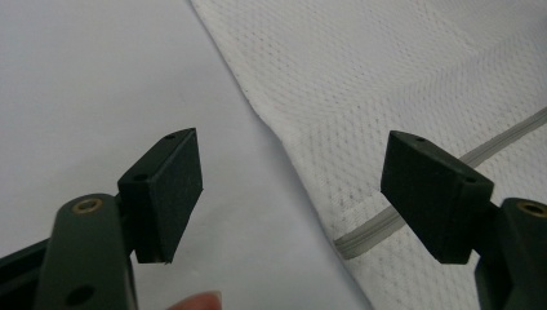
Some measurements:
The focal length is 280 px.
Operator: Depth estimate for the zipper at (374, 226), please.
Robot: Roughly 0.162 metres.
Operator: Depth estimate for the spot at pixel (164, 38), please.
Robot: Roughly 0.187 metres.
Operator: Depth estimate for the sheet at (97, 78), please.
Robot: Roughly 0.166 metres.
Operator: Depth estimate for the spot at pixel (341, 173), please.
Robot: Roughly 0.172 metres.
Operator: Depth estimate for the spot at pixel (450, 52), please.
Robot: Roughly 0.245 metres.
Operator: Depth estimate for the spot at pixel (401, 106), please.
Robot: Roughly 0.206 metres.
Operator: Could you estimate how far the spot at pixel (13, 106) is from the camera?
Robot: Roughly 0.149 metres.
